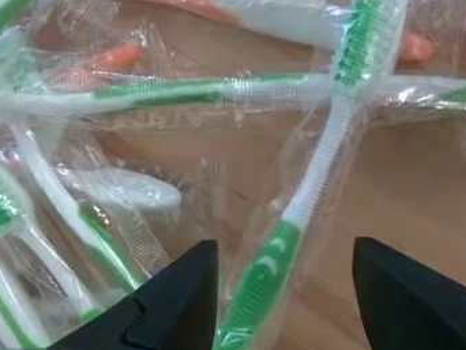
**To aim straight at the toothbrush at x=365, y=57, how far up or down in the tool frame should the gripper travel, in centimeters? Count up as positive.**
4.4

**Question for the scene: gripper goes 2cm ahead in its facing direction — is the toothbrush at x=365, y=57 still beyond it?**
Yep

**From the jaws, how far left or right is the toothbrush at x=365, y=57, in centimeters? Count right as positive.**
2.1

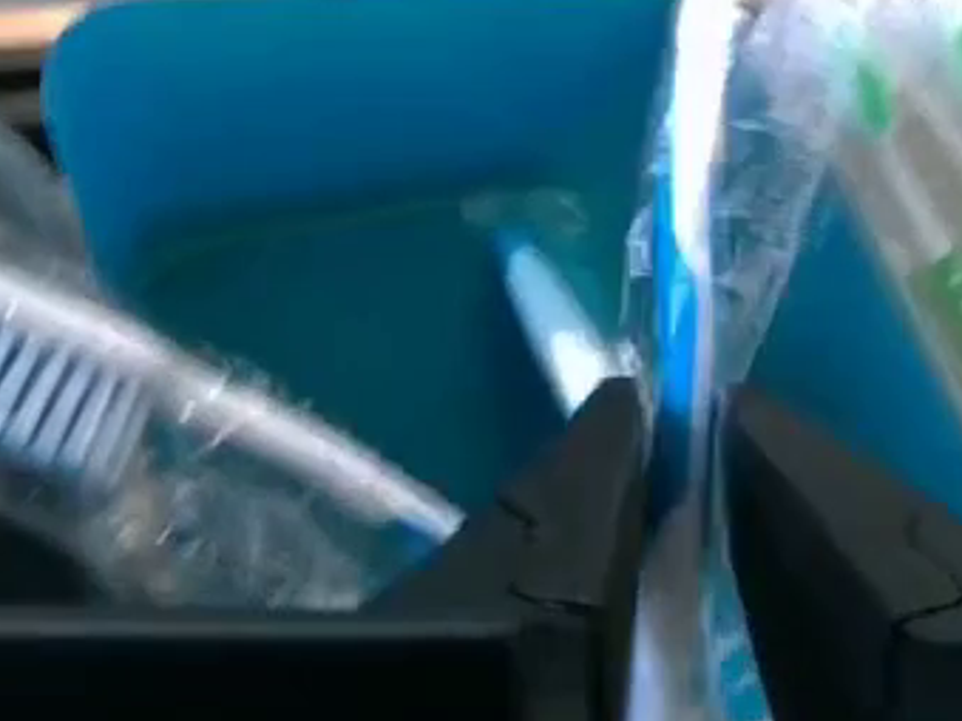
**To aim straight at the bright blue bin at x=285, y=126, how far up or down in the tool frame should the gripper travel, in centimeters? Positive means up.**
2.2

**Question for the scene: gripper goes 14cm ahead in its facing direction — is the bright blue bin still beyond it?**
Nope

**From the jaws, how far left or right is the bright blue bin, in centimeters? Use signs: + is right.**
-6.7

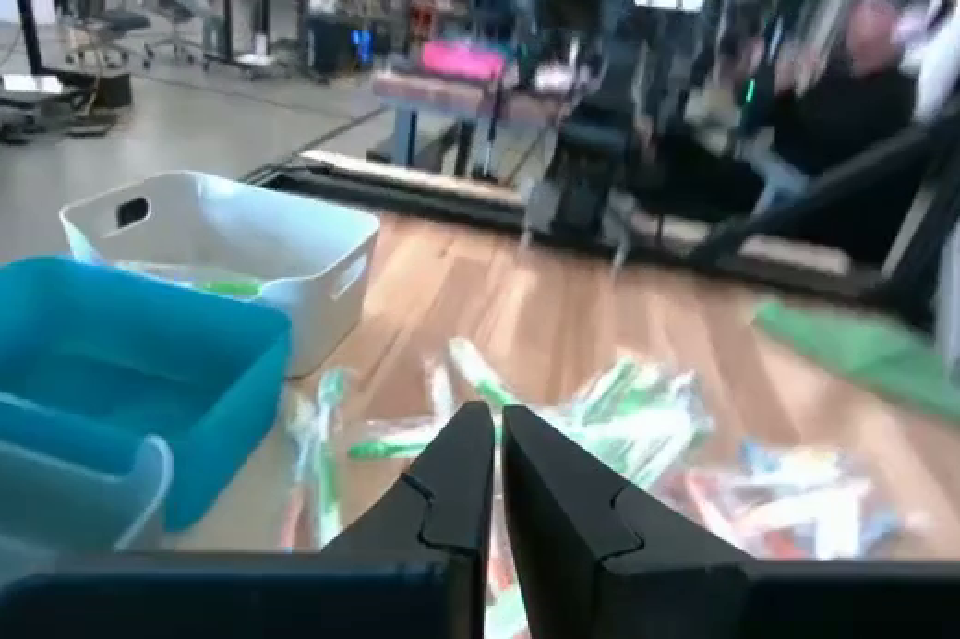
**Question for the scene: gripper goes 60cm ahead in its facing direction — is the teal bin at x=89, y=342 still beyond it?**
Nope

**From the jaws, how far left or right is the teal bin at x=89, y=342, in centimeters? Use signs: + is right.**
-25.5

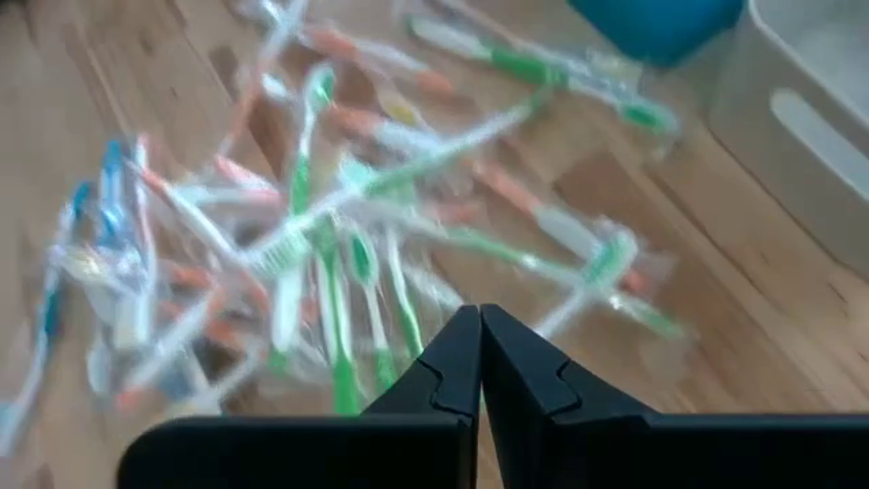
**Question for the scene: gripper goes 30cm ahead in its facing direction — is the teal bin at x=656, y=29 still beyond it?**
Nope

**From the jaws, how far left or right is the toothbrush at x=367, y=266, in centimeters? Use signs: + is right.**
-4.9

